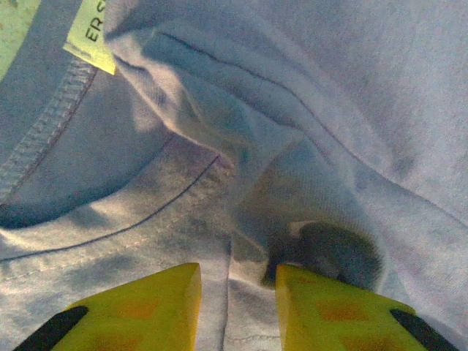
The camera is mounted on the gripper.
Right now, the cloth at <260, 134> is 48 mm from the gripper tips.
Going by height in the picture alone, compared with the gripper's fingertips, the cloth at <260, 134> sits higher.
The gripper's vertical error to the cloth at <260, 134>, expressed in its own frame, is 46 mm up.
